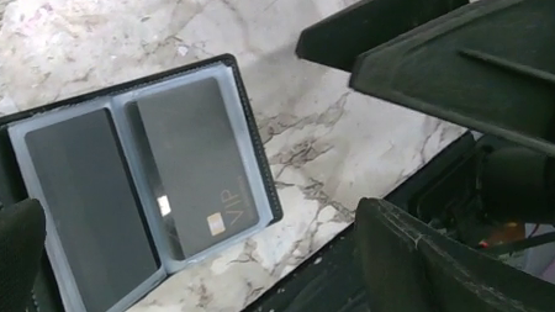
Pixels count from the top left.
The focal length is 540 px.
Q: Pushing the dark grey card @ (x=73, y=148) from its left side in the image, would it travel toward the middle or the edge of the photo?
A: the middle
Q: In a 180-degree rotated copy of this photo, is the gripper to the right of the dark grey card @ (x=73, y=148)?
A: no
